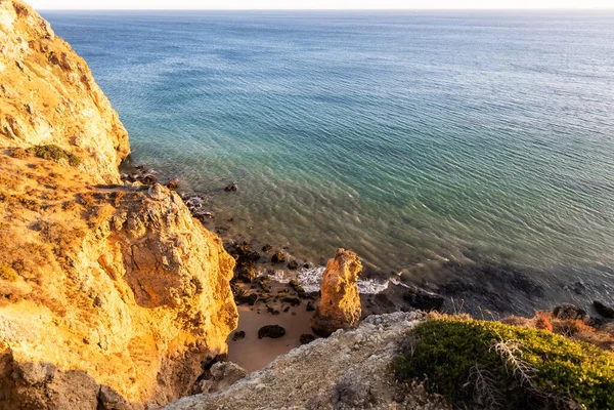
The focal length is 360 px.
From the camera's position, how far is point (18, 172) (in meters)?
18.7

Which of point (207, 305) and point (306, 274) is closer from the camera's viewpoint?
point (207, 305)

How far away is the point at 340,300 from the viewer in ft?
84.0

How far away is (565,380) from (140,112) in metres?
74.2

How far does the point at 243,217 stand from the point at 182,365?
21.4 m

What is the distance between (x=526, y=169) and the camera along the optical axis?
49125mm

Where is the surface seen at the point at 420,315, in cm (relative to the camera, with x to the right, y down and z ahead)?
(643, 626, 2022)

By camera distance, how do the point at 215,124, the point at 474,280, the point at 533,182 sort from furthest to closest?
the point at 215,124, the point at 533,182, the point at 474,280

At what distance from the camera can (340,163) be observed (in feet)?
170

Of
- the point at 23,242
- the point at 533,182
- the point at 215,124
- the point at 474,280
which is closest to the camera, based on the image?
the point at 23,242

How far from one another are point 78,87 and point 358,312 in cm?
3811

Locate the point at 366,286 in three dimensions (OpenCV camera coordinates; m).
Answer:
(5.39, 7.32, 32.00)

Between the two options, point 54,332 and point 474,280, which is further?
point 474,280

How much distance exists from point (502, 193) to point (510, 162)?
30.3 ft

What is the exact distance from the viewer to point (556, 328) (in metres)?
21.1

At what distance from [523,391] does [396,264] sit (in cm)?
2368

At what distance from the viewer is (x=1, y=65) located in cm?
2938

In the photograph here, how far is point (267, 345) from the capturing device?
1007 inches

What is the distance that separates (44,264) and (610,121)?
270 ft

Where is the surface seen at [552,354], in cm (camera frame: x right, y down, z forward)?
(814, 494, 1180)

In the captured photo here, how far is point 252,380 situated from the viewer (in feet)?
53.6

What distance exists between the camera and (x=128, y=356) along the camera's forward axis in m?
17.0

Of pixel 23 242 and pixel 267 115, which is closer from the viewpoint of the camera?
pixel 23 242
